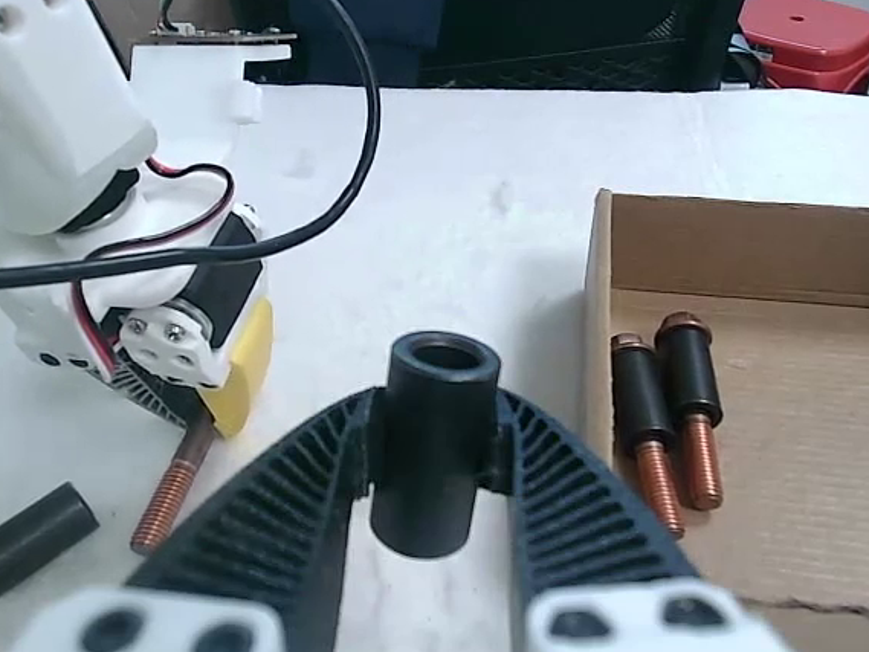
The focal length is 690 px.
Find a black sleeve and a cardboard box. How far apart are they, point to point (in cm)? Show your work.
Black sleeve: at (431, 469), depth ≈ 12.8 cm
Cardboard box: at (749, 242), depth ≈ 28.9 cm
Difference in the image plane ≈ 13.8 cm
Depth difference = 28.9 − 12.8 = 16.1 cm
Total distance = √(difference in the image plane² + depth difference²) = √(13.8² + 16.1²) = 21.2 cm
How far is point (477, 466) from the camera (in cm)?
13.0
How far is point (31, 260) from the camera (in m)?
0.177
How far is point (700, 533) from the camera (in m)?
0.231
